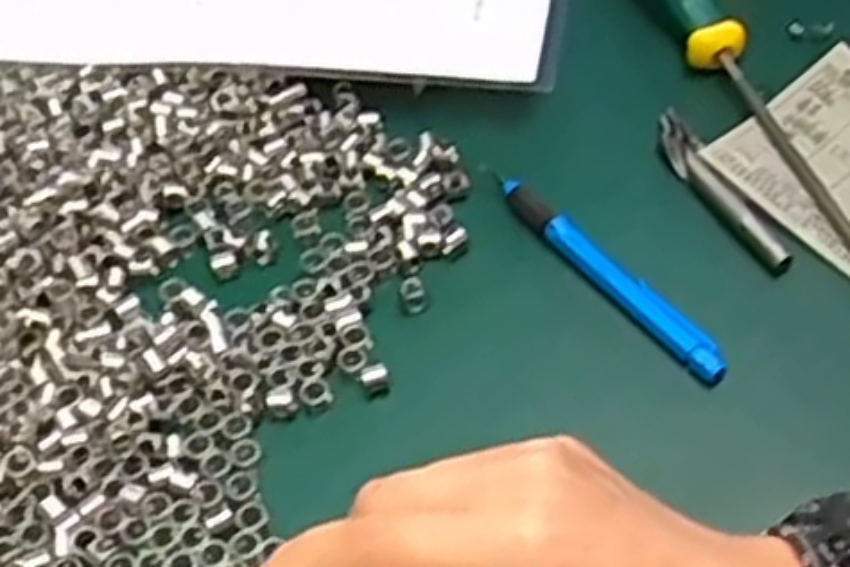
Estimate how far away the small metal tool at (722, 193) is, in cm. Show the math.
Opposite edges: (658, 121), (785, 272)
Physical size across the line of sight ~ 7.7 cm
Size in pixels = sqrt((785 - 658)**2 + (272 - 121)**2) = 197 px
Focal length ~ 1200 px
Depth = focal length * physical size / size in pixels = 1200 * 7.7 / 197 = 46.9 cm
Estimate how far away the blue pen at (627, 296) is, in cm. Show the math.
Opposite edges: (505, 179), (724, 377)
Physical size across the line of sight ~ 10.9 cm
Size in pixels = sqrt((724 - 505)**2 + (377 - 179)**2) = 295 px
Depth = focal length * physical size / size in pixels = 1200 * 10.9 / 295 = 44.3 cm
